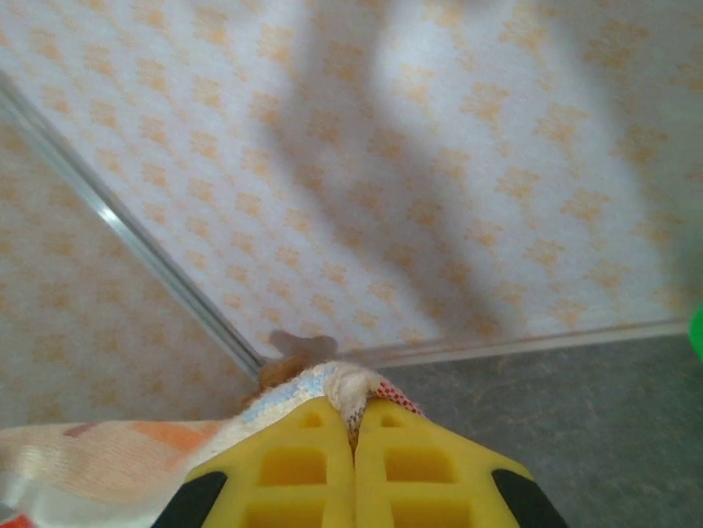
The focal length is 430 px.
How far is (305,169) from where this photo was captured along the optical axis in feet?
2.22

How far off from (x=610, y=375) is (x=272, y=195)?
1.926 feet

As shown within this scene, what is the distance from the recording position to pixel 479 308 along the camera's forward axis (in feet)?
2.44

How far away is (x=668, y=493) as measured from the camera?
1.551ft

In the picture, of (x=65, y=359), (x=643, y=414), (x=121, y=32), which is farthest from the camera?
(x=65, y=359)

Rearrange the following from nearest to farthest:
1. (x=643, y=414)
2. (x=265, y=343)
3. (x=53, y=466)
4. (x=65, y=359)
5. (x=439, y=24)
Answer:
1. (x=53, y=466)
2. (x=439, y=24)
3. (x=643, y=414)
4. (x=65, y=359)
5. (x=265, y=343)

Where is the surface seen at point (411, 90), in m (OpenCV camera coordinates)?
(0.071, -0.217, 0.550)

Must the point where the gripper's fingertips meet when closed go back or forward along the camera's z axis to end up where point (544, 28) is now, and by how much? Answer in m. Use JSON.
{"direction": "forward", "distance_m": 0.370}

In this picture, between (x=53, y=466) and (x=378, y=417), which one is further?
(x=53, y=466)

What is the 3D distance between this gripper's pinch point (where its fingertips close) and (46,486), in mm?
156

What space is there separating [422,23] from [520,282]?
1.333 feet

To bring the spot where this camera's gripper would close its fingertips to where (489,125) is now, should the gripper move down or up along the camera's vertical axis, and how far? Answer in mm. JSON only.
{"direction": "up", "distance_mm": 207}

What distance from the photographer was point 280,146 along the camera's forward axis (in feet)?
2.17

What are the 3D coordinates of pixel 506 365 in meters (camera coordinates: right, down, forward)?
(0.252, 0.176, 0.715)

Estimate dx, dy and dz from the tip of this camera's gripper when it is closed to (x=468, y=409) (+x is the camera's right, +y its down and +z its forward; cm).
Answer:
(18.1, 20.5, 59.5)

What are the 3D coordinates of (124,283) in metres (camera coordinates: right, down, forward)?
(-0.463, 0.046, 0.854)

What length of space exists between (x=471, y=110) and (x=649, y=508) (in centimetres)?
50.1

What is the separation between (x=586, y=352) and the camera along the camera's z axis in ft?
2.16

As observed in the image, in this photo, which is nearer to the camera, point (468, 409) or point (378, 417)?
point (378, 417)

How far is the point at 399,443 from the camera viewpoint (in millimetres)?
72

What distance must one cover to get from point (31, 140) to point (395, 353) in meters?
0.79

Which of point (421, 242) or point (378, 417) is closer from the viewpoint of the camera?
point (378, 417)

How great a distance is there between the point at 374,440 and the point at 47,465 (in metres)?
0.17

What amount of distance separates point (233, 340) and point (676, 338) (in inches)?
33.54

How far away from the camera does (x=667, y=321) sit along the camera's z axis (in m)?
0.63

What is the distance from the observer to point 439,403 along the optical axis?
2.385ft

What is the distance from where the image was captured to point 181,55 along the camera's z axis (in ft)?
2.02
